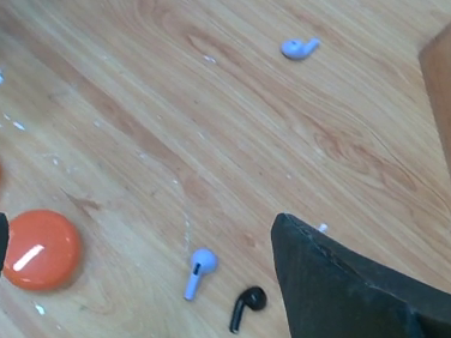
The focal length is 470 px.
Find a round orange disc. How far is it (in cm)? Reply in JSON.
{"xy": [46, 245], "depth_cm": 27.7}
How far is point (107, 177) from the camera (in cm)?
31.8
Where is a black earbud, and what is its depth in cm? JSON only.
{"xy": [253, 299], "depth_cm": 29.0}
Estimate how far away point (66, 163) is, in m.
0.319
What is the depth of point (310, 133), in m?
0.347
